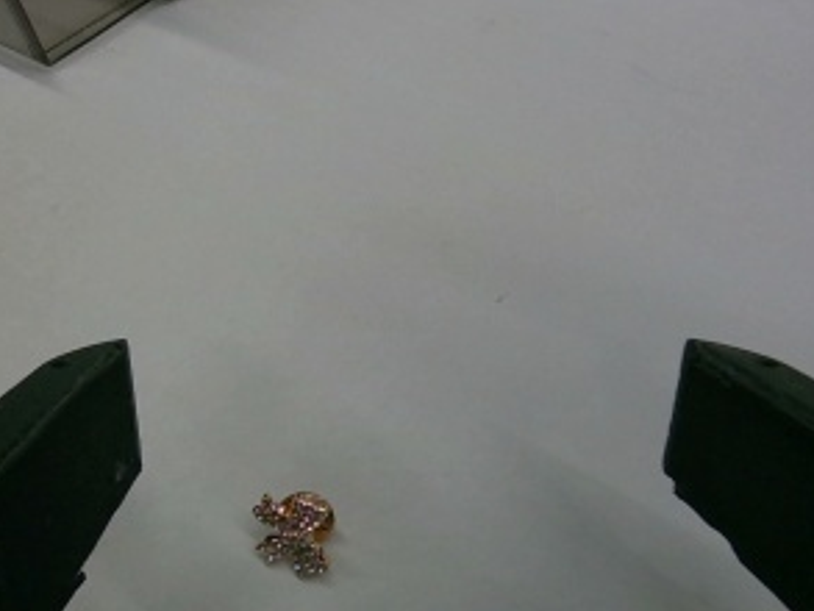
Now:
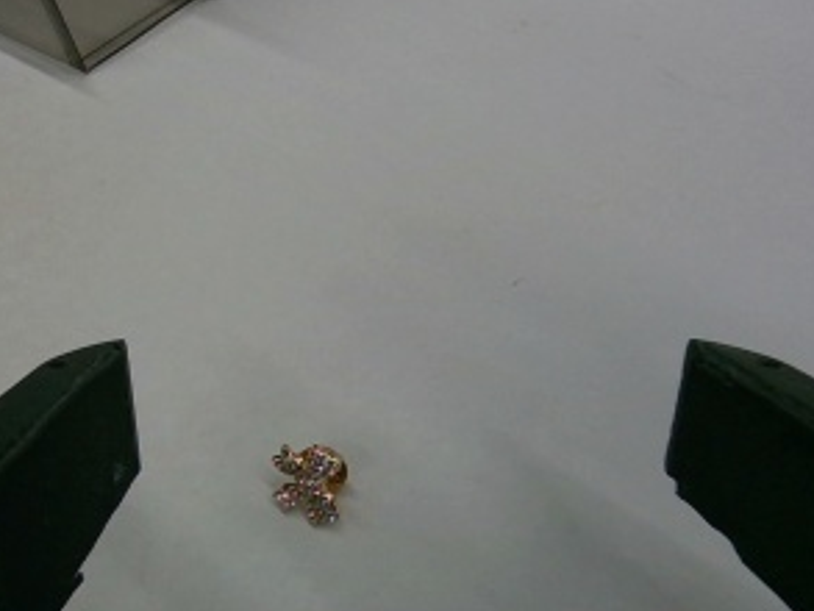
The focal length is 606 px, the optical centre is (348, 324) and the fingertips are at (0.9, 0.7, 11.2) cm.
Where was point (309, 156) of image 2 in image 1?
[280, 161]
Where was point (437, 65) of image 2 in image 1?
[405, 65]
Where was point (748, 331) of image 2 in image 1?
[744, 330]
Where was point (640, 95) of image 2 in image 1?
[617, 94]
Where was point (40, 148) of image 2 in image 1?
[4, 152]
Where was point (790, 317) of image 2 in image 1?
[784, 318]
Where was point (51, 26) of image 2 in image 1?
[12, 18]
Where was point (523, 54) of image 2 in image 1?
[493, 53]
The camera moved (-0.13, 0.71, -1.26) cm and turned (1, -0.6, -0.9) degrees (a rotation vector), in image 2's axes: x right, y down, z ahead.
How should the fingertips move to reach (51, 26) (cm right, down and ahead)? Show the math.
In image 1: (12, 18)
Lens distortion: small
Corrected for the turn = (12, 18) rotated by (-1, 0.6, 0.9) degrees = (28, 28)
Parallax in x = 28 - 51 = -23 px
Pixels from centre = 28 - 348 = -320 px
Depth = (focal length * move right - pixels from centre * move ahead) / parallax = (606 * (-0.13) - (-320) * (-1.26)) / (-23) = (-78.78 - 403.2) / (-23) = -481.98 / (-23) = 21.0 cm
Right of the camera = (x - centre x) * depth / focal length = (51 - 348) * 21.0 / 606 = -10.3 cm
Down from the camera = (y - centre y) * depth / focal length = (26 - 324) * 21.0 / 606 = -10.3 cm
From the fingertips = (right, down, depth) - fingertips = (-10.3, -10.3, 21.0) - (0.9, 0.7, 11.2) = (-11.2, -11.0, 9.8) cm
Between the fingers? no
